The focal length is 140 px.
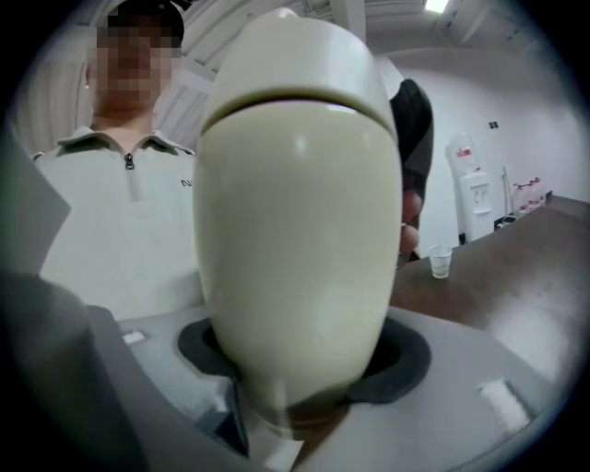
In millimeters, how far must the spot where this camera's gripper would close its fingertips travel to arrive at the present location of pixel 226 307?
59

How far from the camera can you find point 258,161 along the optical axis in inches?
1.71

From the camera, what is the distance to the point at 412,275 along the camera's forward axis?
0.422 metres

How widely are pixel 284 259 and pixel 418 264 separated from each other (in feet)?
2.110

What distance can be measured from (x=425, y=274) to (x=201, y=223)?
0.613 meters

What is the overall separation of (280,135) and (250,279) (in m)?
0.054

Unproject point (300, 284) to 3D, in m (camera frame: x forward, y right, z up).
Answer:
(0.049, 0.000, -0.019)

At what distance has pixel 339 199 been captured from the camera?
0.154ft

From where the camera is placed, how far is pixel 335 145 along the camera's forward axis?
0.044 metres

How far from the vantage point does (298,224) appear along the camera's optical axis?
0.046m

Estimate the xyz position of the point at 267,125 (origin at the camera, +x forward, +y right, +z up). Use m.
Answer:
(0.042, -0.011, 0.039)

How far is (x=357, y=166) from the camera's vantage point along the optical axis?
47 millimetres

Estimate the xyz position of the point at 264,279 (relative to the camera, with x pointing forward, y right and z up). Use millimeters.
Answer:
(49, -13, -17)

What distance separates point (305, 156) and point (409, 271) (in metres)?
0.609

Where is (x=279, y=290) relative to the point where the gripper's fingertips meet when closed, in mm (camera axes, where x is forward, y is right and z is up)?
(-57, 0, 32)

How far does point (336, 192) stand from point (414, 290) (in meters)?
0.516

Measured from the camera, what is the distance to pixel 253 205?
1.78 inches

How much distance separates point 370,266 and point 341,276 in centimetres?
1.5

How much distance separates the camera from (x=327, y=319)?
53 millimetres

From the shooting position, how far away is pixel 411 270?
44.5 cm

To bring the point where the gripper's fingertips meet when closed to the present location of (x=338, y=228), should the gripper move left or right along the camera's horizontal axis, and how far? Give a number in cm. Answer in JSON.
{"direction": "right", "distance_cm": 2.1}
